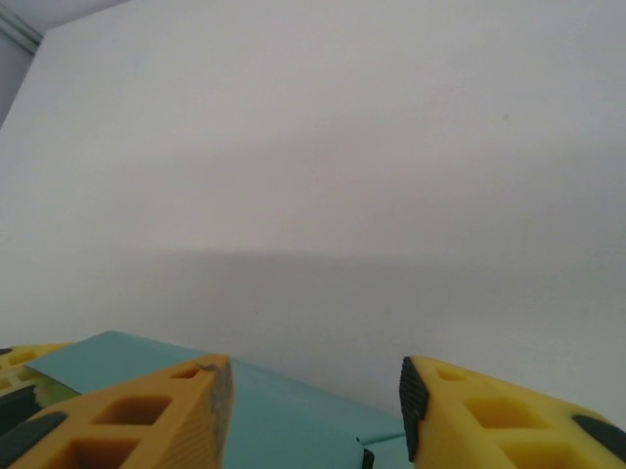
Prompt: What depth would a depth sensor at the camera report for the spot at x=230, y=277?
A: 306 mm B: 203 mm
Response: A

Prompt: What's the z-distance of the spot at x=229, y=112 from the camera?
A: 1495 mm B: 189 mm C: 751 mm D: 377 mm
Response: D

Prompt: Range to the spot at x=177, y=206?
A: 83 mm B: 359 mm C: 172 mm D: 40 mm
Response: B

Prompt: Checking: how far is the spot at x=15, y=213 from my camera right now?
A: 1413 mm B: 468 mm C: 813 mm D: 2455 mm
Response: B

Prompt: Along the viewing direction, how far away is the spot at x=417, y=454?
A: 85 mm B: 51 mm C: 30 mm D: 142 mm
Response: A

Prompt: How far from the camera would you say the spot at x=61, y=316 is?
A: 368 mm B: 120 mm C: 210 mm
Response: A

